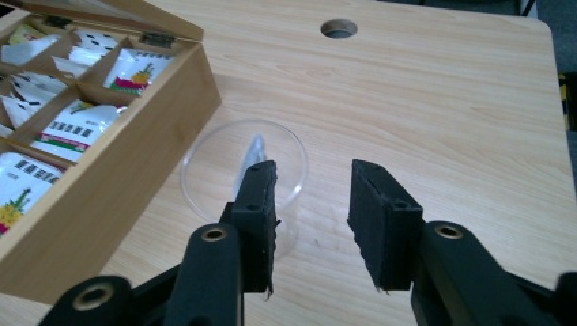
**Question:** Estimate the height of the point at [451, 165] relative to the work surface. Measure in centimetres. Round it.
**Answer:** approx. 0cm

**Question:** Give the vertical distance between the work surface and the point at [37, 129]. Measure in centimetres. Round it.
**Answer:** approx. 7cm

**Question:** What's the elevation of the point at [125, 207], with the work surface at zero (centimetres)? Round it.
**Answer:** approx. 2cm

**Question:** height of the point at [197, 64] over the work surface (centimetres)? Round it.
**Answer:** approx. 6cm

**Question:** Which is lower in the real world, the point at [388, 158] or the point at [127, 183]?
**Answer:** the point at [388, 158]

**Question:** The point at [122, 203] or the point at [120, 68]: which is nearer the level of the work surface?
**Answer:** the point at [122, 203]

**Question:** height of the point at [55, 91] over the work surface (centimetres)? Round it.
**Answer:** approx. 7cm

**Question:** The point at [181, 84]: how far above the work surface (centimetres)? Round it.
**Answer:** approx. 6cm

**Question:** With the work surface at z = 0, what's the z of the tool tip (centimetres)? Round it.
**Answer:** approx. 13cm

